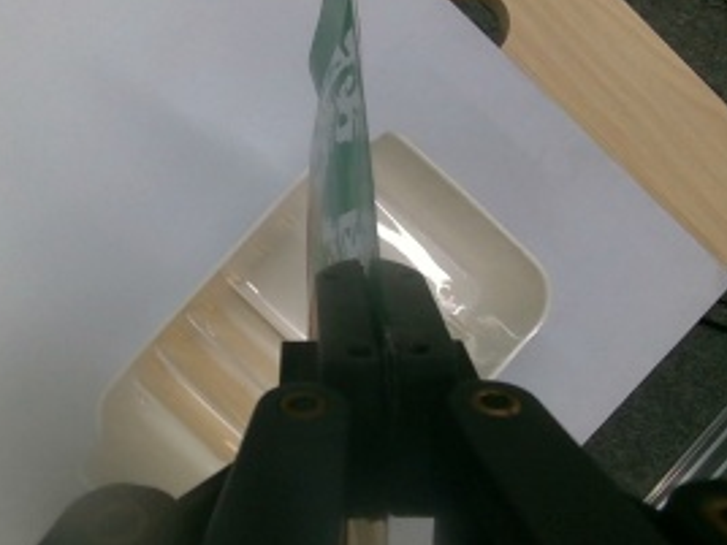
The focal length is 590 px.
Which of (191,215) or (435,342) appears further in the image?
(191,215)

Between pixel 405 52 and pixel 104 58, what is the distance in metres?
0.191

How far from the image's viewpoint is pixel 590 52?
414 millimetres

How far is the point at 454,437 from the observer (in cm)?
7.2

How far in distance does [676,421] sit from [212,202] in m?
1.080

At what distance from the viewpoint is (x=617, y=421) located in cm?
113.6

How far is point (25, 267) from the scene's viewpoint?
0.360m

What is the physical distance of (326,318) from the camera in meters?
0.095

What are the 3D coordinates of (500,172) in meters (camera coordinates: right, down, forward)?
(0.088, -0.065, 0.390)

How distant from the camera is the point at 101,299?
1.198ft

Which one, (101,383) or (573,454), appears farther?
(101,383)

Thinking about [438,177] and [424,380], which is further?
[438,177]

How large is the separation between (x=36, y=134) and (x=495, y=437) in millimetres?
380

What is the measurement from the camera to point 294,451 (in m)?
0.064

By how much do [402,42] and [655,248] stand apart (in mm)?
212

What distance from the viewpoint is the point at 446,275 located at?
383mm

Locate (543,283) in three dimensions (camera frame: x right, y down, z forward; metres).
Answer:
(0.088, 0.005, 0.300)

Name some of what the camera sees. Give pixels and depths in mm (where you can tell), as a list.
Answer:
- pouch (337, 153)
- tray (478, 253): 355 mm
